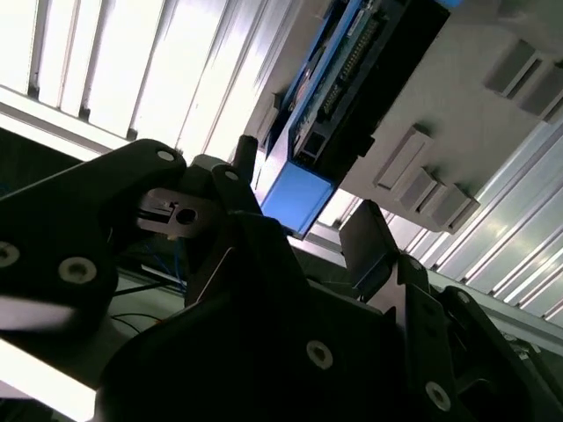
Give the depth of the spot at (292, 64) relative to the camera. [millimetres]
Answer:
253 millimetres.
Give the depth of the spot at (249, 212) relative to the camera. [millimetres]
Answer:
100 millimetres.
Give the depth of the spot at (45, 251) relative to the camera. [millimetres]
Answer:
62 millimetres.
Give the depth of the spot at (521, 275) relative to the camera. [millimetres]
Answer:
362 millimetres.
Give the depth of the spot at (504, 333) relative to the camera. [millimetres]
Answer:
411 millimetres.
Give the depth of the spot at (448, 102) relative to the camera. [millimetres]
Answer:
266 millimetres.
